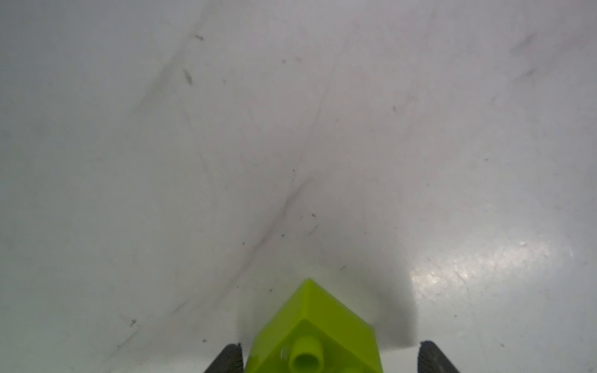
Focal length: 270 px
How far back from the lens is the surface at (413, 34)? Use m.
0.07 meters

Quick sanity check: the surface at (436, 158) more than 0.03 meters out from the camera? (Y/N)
Y

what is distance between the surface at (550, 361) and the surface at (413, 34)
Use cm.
11 centimeters

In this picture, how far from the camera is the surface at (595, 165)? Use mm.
71 millimeters

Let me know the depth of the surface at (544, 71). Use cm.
7 centimeters

